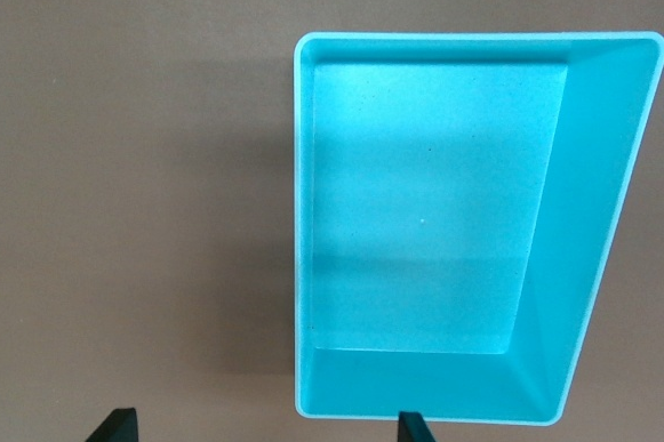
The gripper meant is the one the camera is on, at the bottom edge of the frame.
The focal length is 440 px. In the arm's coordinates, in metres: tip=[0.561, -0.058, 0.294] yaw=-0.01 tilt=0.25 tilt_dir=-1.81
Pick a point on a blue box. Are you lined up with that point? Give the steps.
Blue box: at (464, 160)
Where the gripper would land: (298, 252)
Gap right in the image ≈ 0.150 m
Gap up in the image ≈ 0.058 m
Image right, in the arm's axes = (cos(yaw), sin(yaw)) = (cos(-0.01), sin(-0.01)) = (1.000, -0.010)
Image up, in the arm's axes = (-sin(yaw), cos(yaw)) = (0.010, 1.000)
Move = gap right × image right + gap up × image up = 0.150 × (1.000, -0.010) + 0.058 × (0.010, 1.000) = (0.151, 0.057) m
Goal = tip + move = (0.561, -0.058) + (0.151, 0.057) = (0.712, -0.001) m
Distance to move = √(0.151² + 0.057²) = 0.161 m
Lined up (within 0.02 m)? 0.161 ≥ 0.02, so no
